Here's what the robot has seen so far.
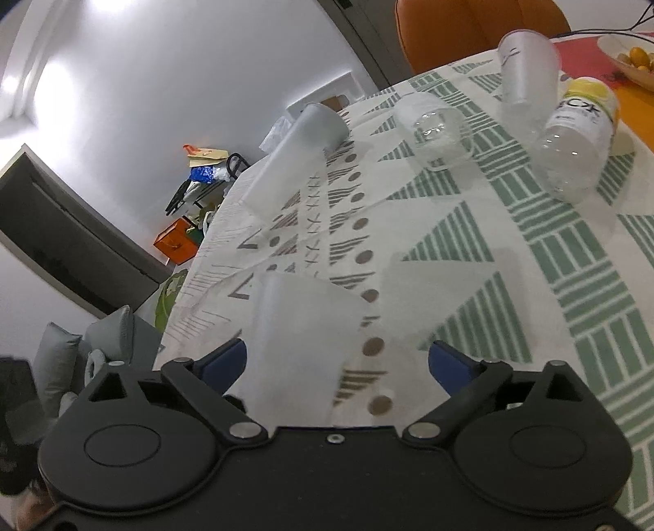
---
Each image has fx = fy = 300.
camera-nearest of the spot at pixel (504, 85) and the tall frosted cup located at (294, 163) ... spot at pixel (504, 85)
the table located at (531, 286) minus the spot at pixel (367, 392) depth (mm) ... -29
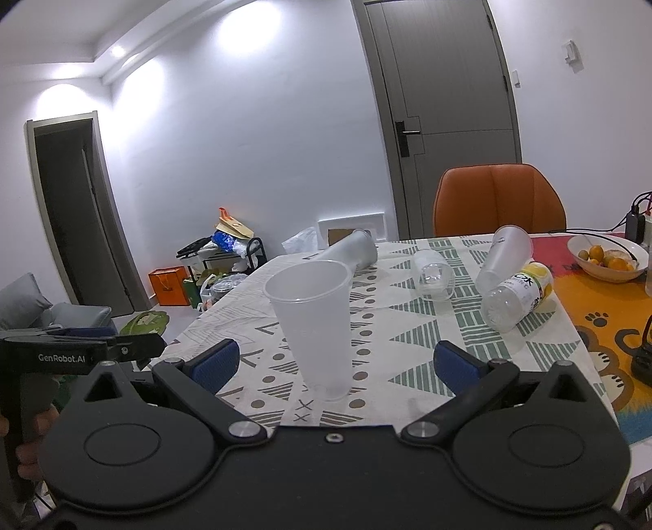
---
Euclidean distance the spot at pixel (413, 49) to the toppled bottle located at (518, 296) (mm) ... 1820
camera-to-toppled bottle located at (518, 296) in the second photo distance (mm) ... 347
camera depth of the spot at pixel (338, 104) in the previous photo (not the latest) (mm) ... 1582
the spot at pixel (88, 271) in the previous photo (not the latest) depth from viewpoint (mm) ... 2406
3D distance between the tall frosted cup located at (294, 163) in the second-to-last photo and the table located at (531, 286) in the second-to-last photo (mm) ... 333
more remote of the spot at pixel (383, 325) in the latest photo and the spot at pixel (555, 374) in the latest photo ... spot at pixel (383, 325) in the latest photo
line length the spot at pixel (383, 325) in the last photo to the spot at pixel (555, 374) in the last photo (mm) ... 389
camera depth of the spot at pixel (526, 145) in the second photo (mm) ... 1452
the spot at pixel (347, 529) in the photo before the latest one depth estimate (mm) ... 32
